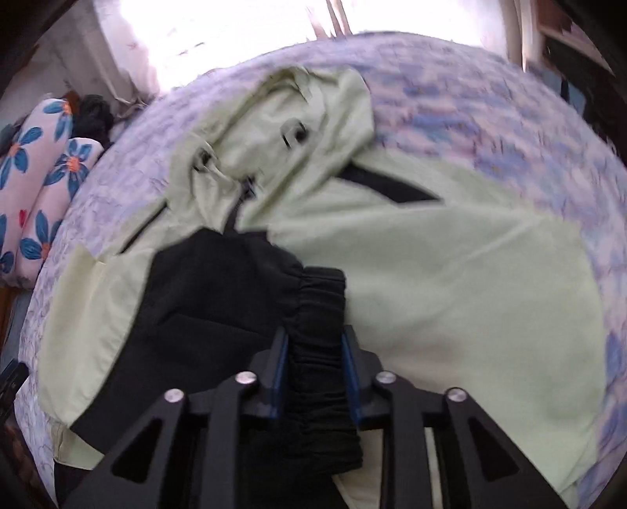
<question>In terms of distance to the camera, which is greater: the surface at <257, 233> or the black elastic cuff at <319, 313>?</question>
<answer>It's the surface at <257, 233>.</answer>
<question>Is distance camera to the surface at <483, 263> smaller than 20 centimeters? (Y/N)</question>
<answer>Y.</answer>
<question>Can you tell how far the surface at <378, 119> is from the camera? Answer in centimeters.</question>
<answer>That's 23.0 centimeters.</answer>
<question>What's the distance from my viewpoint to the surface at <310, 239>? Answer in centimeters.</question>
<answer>About 15.3 centimeters from the camera.</answer>
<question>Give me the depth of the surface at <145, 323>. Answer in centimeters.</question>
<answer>Somewhere near 14.3 centimeters.</answer>
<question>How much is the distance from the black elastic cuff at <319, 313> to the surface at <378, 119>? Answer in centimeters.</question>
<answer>I'd say 23.5 centimeters.</answer>
